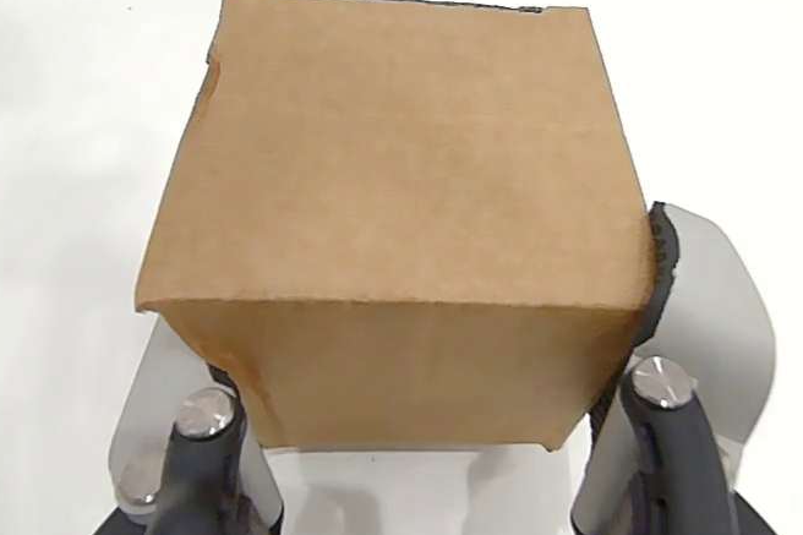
How wide does the hand have to open to take the cardboard carton? Give it in inches. Format: JSON
Answer: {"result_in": 3.2}
How far back from the lens is the cardboard carton? Give it in inches. Format: JSON
Answer: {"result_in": 4.0}
